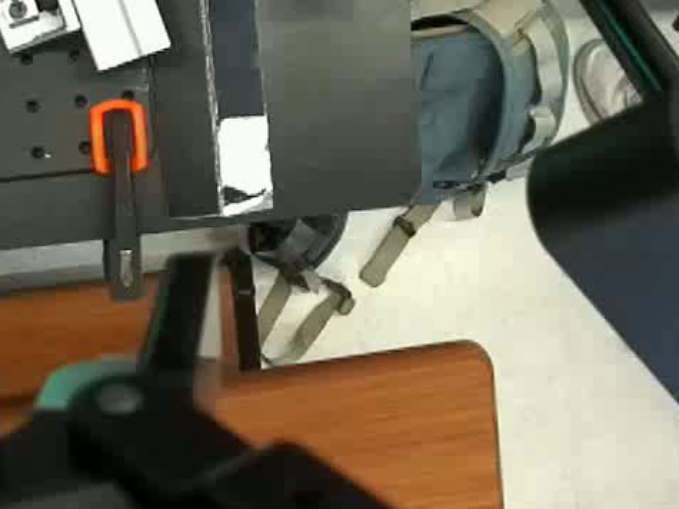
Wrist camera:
Q: Estimate depth: the point at column 368, row 196. Round it. Tell me briefly.
A: 61 cm from the camera.
Q: Find the distance between the point at column 30, row 479 and the camera. Round it. Tell me briefly.
A: Approximately 11 cm.
Q: How far away from the viewer does the point at column 117, row 113 sit? Round it. Tell me briefly.
A: It's 54 cm away.
Q: If I'm looking through this camera, how far away is the point at column 262, row 156? Round it. Tell me briefly.
A: The depth is 58 cm.
Q: Nearer to camera: the point at column 418, row 382, or the point at column 551, row 325? Tell me briefly.
A: The point at column 418, row 382 is the nearer one.
Q: What depth does the camera see the point at column 579, row 468 at? Round it. Tell me briefly.
A: 147 cm from the camera.
Q: The point at column 368, row 196 to the point at column 551, row 325, how far? Round it. Tell me briefly.
A: My estimate is 87 cm.
